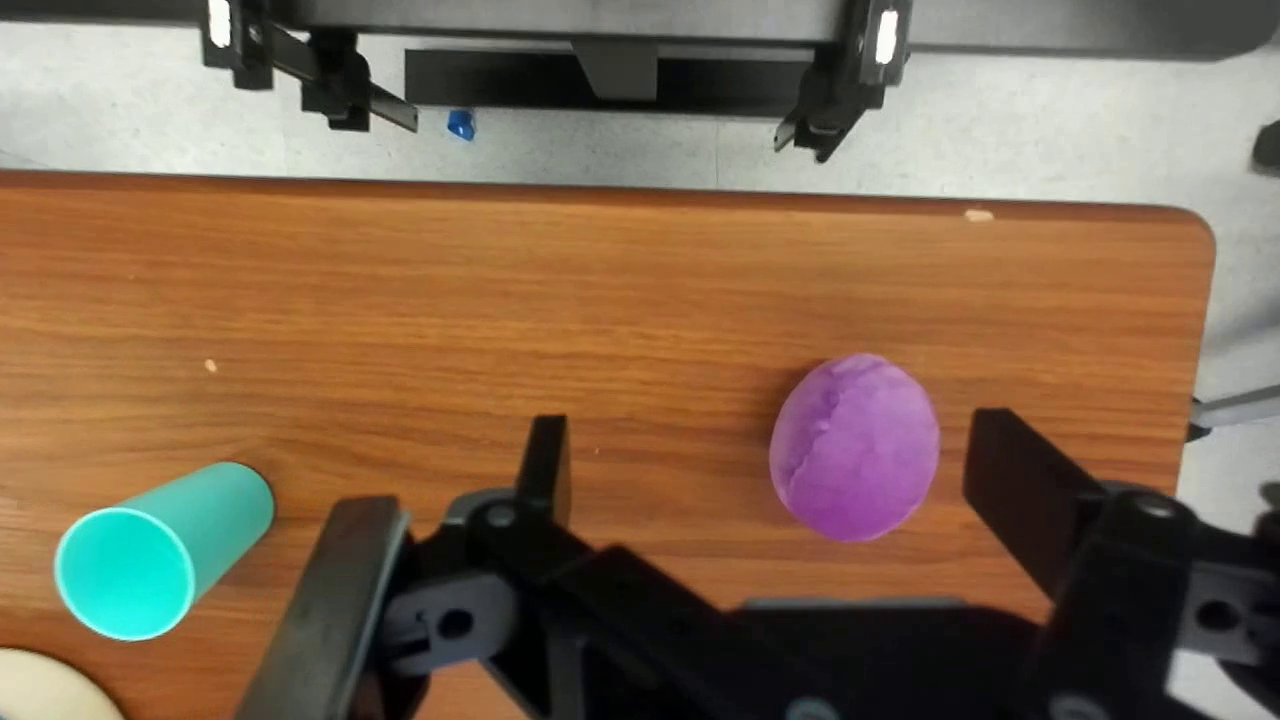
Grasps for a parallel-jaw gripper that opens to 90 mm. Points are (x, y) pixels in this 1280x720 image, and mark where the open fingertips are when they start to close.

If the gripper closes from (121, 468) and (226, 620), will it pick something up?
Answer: Yes

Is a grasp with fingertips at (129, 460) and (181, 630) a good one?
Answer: Yes

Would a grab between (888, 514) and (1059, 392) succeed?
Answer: No

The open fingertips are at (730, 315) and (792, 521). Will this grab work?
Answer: No

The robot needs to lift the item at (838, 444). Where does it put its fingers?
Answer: [[762, 500], [934, 387]]

